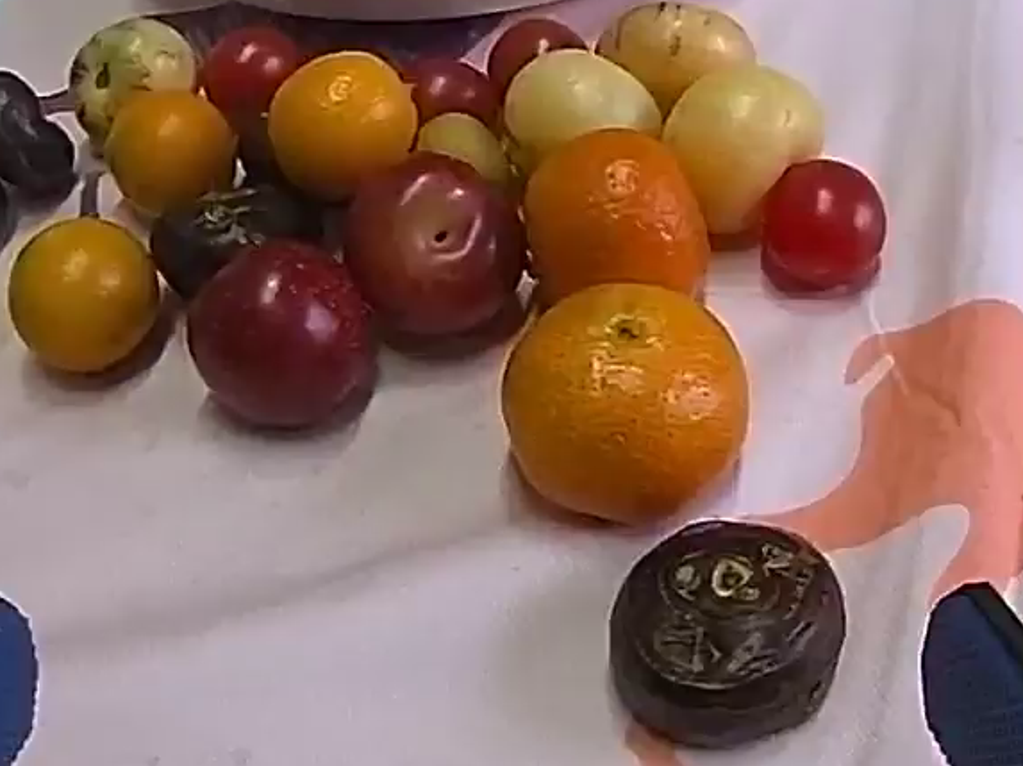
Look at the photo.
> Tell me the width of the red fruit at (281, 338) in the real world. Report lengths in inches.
1.5 inches
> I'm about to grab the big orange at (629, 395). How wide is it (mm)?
46 millimetres
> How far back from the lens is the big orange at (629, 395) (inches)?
7.7 inches
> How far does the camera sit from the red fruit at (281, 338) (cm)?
22.3 centimetres
